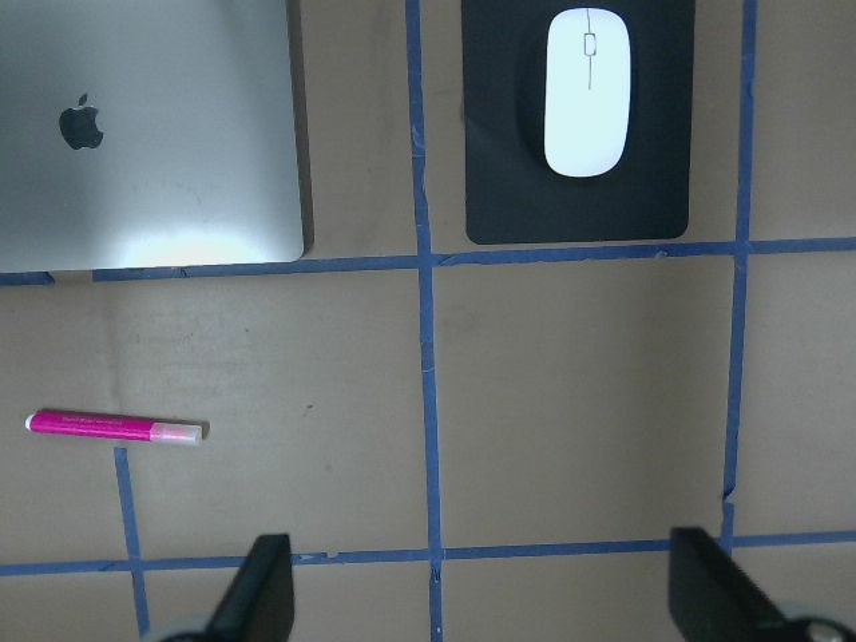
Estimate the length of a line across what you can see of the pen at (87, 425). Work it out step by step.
Real size: about 13.4 cm
Edge pixels: (25, 420), (200, 434)
Size in the image = sqrt((200 - 25)^2 + (434 - 420)^2) = 176 px
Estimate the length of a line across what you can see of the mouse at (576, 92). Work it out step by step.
Real size: about 5.9 cm
Edge pixels: (544, 91), (630, 94)
Size in the image = sqrt((630 - 544)^2 + (94 - 91)^2) = 86 px
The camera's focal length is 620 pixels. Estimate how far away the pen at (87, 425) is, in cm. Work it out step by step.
Depth = focal length * real size / size in the image = 620 * 13.4 / 176 = 47.2 cm
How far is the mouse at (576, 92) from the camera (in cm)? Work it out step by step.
Depth = focal length * real size / size in the image = 620 * 5.9 / 86 = 42.5 cm
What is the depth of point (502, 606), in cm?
52.2
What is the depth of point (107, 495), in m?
0.502
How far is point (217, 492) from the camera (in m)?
0.502
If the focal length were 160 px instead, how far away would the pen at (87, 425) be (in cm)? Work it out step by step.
Depth = focal length * real size / size in the image = 160 * 13.4 / 176 = 12.2 cm
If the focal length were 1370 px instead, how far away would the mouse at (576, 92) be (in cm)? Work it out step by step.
Depth = focal length * real size / size in the image = 1370 * 5.9 / 86 = 94.0 cm
